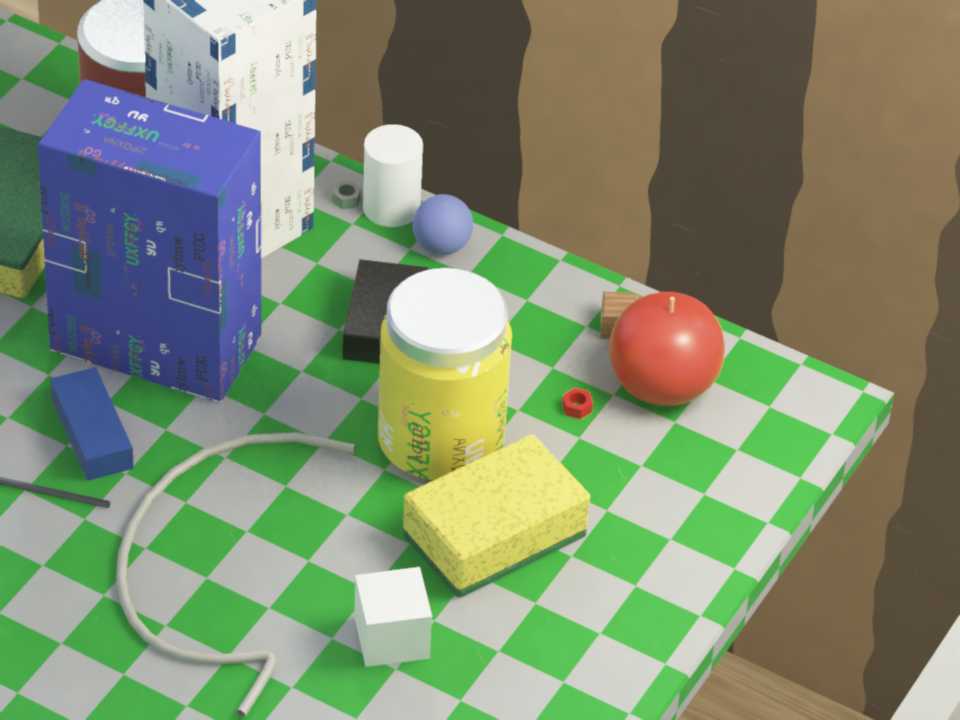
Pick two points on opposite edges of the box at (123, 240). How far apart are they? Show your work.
Real size ≈ 12.5 cm
Edges: (43, 241), (260, 240)
Size in pixels = sqrt((260 - 43)^2 + (241 - 240)^2) = 217 px
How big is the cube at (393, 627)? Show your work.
Real size ≈ 5.1 cm
Edges: (387, 571), (398, 662)
Size in pixels = sqrt((398 - 387)^2 + (662 - 571)^2) = 92 px
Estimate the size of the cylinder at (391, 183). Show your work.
Real size ≈ 6.3 cm
Edges: (390, 226), (394, 125)
Size in pixels = sqrt((394 - 390)^2 + (226 - 125)^2) = 101 px
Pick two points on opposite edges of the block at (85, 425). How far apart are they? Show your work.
Real size ≈ 3.1 cm
Edges: (67, 434), (116, 412)
Size in pixels = sqrt((116 - 67)^2 + (434 - 412)^2) = 54 px
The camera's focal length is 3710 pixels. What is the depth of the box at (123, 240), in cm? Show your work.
Distance = focal length * real size / size in pixels = 3710 * 12.5 / 217 = 213.7 cm
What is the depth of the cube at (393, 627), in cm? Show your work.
Distance = focal length * real size / size in pixels = 3710 * 5.1 / 92 = 205.7 cm
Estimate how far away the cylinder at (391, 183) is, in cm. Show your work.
Distance = focal length * real size / size in pixels = 3710 * 6.3 / 101 = 231.4 cm
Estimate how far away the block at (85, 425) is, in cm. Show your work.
Distance = focal length * real size / size in pixels = 3710 * 3.1 / 54 = 213.0 cm
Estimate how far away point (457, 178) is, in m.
2.836
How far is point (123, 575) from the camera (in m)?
2.081
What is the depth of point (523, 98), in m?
2.743
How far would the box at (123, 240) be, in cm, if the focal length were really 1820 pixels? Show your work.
Distance = focal length * real size / size in pixels = 1820 * 12.5 / 217 = 104.8 cm
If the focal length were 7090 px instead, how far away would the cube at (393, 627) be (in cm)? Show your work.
Distance = focal length * real size / size in pixels = 7090 * 5.1 / 92 = 393.0 cm
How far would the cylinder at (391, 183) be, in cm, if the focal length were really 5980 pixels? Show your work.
Distance = focal length * real size / size in pixels = 5980 * 6.3 / 101 = 373.0 cm
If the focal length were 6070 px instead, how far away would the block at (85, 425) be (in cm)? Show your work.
Distance = focal length * real size / size in pixels = 6070 * 3.1 / 54 = 348.5 cm
